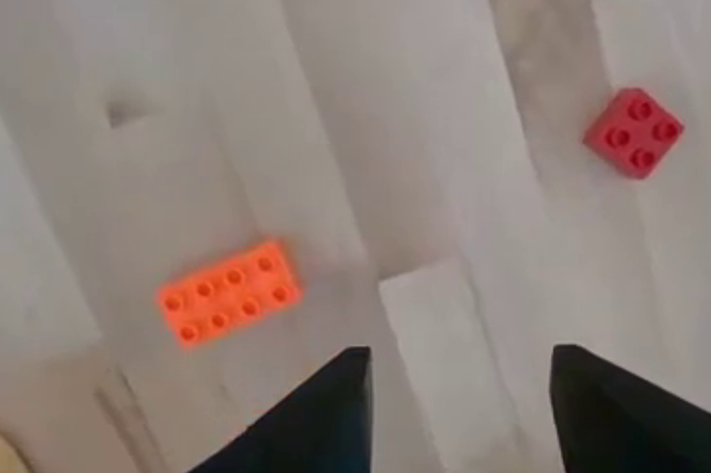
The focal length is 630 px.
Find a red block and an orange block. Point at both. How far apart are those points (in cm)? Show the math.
Red block: pixel (634, 133), depth ≈ 30.1 cm
Orange block: pixel (234, 292), depth ≈ 30.2 cm
Offset across the image ≈ 20.6 cm
Depth offset = 30.2 - 30.1 = 0.1 cm
Distance = √(offset across the image² + depth offset²) = √(20.6² + 0.1²) = 20.6 cm
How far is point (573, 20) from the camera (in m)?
0.301
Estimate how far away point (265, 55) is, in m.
0.295
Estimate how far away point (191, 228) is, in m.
0.313
